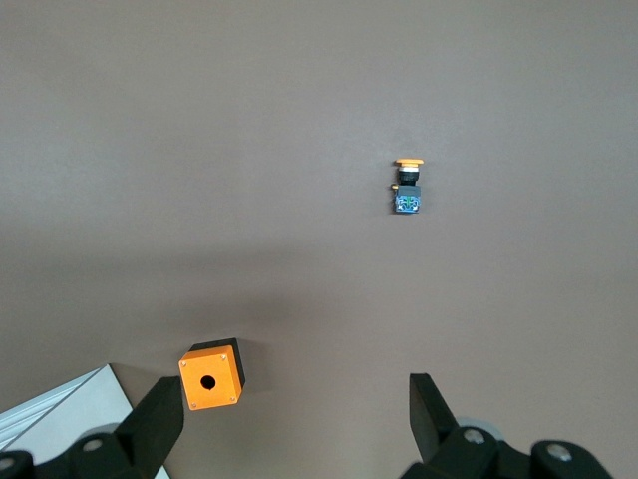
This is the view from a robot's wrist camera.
gripper has to go right for the orange box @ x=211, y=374?
No

Compared with the jaws, is the yellow-capped button on the left or the right?
Right

In the gripper's frame of reference, is the yellow-capped button up or down from the jaws' axis, and how much?
Up by 9.4 cm

i need the depth for the orange box
~54.8 cm

